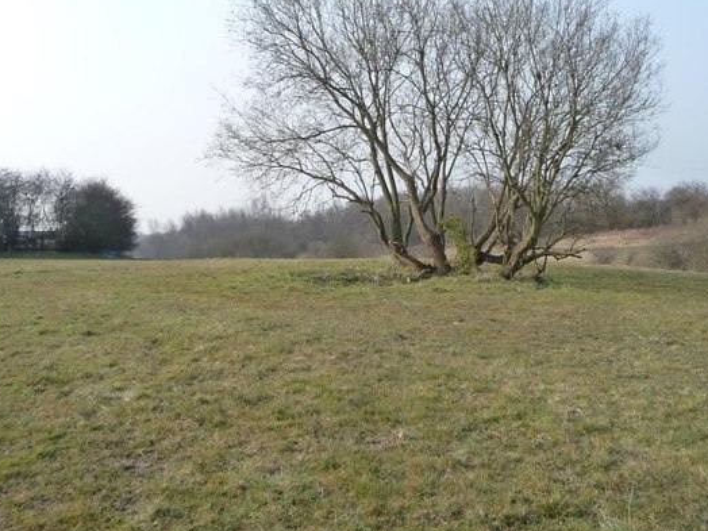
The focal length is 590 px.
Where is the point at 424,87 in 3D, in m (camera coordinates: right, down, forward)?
(2.00, -5.02, 16.32)

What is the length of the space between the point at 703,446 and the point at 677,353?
3625 millimetres

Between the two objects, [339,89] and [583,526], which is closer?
[583,526]

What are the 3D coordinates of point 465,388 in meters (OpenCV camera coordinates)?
(1.11, 1.22, 5.86)

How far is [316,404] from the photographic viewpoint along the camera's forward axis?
5.38 metres

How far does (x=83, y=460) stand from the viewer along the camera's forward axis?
4353 millimetres

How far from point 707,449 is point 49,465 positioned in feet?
15.5

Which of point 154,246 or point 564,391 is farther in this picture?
point 154,246

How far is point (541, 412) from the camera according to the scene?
16.7ft

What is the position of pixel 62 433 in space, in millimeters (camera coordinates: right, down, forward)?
(-2381, 1367, 4866)

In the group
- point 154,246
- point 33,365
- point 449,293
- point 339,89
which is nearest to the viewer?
point 33,365

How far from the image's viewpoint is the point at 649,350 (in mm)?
7721

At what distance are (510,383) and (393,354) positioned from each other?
172cm

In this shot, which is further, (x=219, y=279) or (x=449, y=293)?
(x=219, y=279)

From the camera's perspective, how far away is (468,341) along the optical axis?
832 centimetres

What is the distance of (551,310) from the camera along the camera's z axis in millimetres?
11277

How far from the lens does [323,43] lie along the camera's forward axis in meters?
16.3

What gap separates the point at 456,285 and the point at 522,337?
6.04 metres

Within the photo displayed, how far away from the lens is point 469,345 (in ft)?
26.4

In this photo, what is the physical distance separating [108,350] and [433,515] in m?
5.55

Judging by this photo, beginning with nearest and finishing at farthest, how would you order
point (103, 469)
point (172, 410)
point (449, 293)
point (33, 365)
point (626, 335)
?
point (103, 469) < point (172, 410) < point (33, 365) < point (626, 335) < point (449, 293)

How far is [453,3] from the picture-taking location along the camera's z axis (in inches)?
608

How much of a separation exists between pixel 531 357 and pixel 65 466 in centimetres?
524
